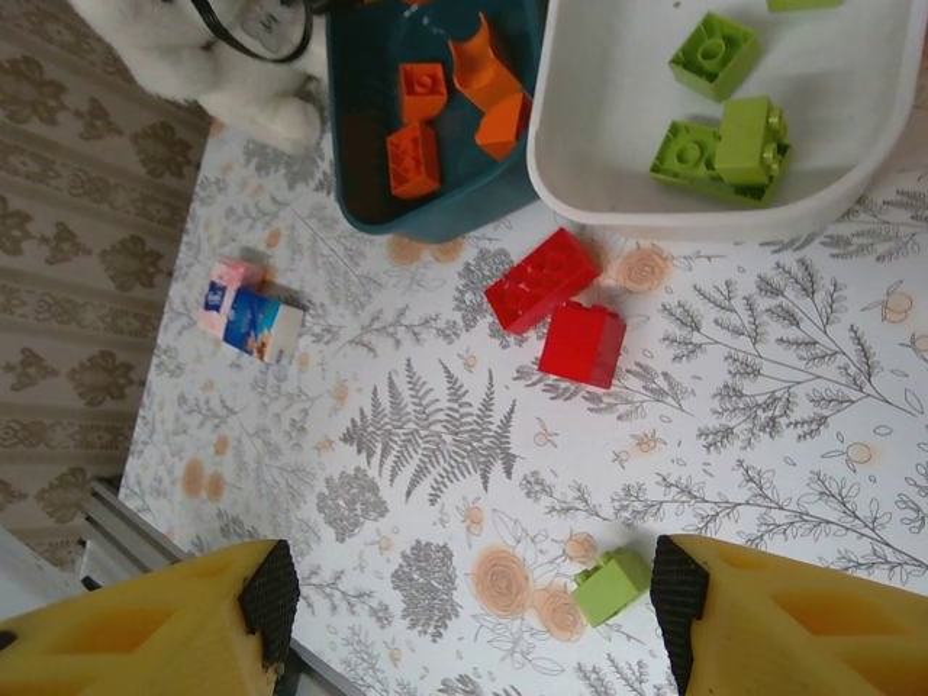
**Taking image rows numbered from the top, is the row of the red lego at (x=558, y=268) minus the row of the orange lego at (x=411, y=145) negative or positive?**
positive

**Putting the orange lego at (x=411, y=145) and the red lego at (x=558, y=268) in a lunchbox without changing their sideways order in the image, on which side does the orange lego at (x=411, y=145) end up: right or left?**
left

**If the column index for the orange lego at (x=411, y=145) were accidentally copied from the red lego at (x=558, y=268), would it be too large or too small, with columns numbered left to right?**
too large

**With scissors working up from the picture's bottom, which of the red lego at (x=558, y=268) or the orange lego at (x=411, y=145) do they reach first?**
the red lego

